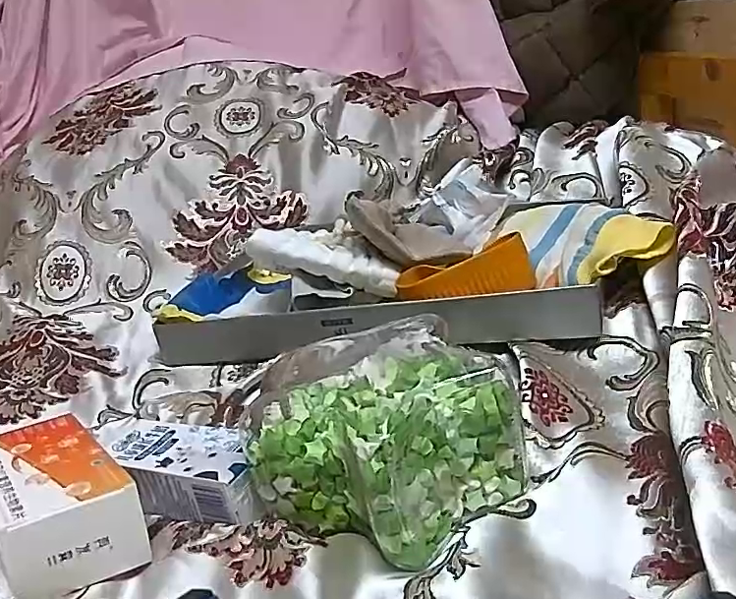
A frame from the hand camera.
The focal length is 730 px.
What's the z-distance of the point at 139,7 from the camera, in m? ~1.143 m.
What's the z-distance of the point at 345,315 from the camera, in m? ~0.505 m.
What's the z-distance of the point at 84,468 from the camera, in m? ~0.345 m.
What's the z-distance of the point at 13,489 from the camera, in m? ~0.324 m.
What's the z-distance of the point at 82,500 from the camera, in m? ~0.312 m.
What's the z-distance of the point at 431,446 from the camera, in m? ~0.333 m.
